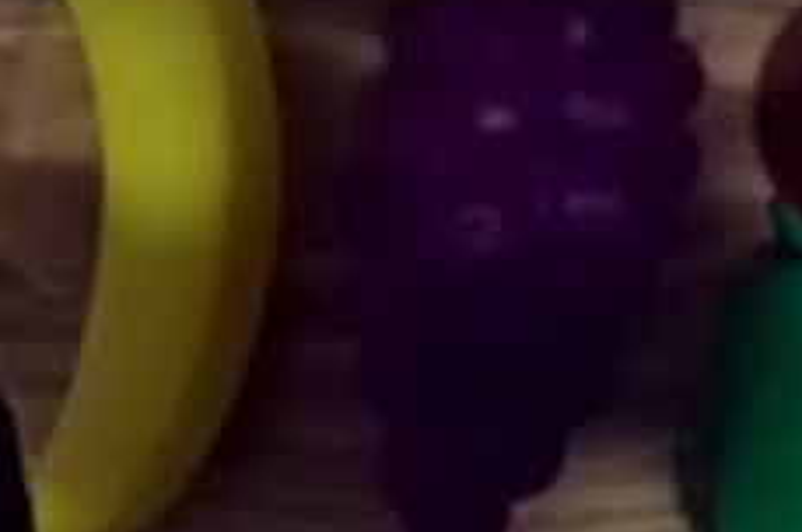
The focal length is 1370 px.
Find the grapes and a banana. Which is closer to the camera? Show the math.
Grapes: at (516, 264), depth ≈ 20.4 cm
Banana: at (159, 194), depth ≈ 22.6 cm
Comparison: 20.4 < 22.6
Answer: grapes
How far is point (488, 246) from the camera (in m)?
0.203
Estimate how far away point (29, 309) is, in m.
0.261
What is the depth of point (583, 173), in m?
0.204
